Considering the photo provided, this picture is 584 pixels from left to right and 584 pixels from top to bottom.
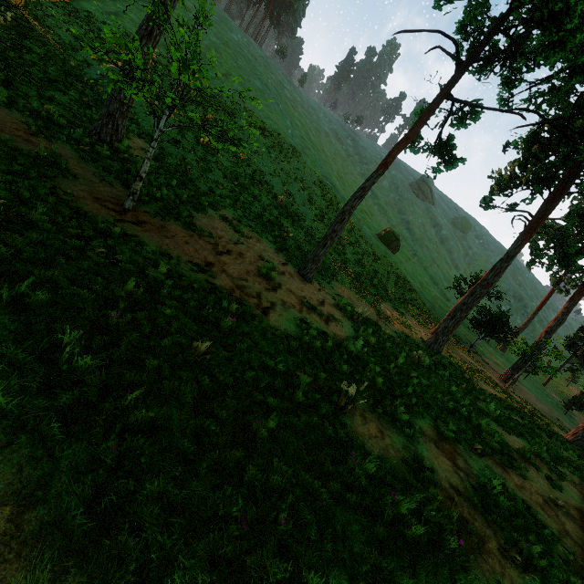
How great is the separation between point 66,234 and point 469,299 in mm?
19118

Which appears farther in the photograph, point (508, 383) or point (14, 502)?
point (508, 383)

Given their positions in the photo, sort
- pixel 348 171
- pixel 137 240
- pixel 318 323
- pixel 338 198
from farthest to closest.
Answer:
pixel 348 171
pixel 338 198
pixel 318 323
pixel 137 240

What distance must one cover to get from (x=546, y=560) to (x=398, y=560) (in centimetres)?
345

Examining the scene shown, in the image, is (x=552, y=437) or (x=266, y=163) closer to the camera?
(x=552, y=437)

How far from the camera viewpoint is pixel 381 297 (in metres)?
24.5

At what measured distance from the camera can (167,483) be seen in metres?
3.10

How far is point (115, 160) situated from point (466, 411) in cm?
1541

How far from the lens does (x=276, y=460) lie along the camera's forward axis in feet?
13.1

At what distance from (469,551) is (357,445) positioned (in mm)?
2223

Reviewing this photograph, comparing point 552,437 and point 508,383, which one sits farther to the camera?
point 508,383

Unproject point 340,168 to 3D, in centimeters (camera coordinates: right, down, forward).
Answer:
(1115, -2824, 6669)

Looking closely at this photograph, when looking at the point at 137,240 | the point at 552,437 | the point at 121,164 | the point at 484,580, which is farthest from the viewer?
the point at 552,437

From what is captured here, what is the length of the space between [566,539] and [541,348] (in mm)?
22887

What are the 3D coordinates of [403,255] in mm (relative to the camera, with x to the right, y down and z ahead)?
(21904, -7063, 57219)

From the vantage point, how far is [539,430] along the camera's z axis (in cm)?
1662

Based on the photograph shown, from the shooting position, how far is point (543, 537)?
5918 millimetres

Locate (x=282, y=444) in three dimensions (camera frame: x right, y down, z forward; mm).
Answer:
(-145, 2315, 4422)

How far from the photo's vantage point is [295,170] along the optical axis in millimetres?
30922

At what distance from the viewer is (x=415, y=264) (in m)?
58.3

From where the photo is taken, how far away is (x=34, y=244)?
4.73 m

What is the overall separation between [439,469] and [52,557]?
6.57 m

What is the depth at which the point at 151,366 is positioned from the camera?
13.3 feet
